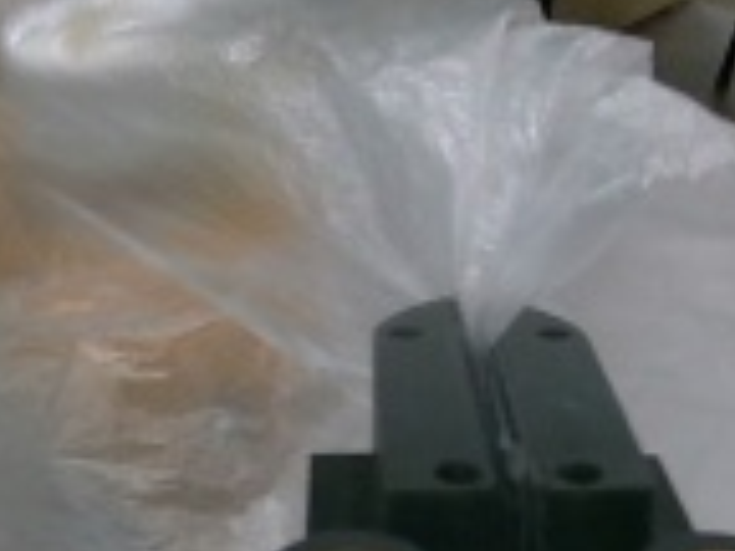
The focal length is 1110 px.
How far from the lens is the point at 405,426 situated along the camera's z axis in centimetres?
9.0

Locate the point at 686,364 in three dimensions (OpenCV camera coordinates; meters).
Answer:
(0.046, 0.013, 0.161)

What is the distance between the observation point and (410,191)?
162 millimetres

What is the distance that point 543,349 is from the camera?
107 millimetres

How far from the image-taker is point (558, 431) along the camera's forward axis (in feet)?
0.286

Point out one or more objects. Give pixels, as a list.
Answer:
- bag (135, 227)

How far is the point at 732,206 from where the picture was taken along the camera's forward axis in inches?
6.42

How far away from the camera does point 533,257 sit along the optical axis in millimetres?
152

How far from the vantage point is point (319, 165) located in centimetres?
16.6

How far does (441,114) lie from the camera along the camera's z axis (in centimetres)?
16.9

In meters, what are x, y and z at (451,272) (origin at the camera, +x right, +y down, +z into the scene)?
(0.011, 0.000, 0.151)
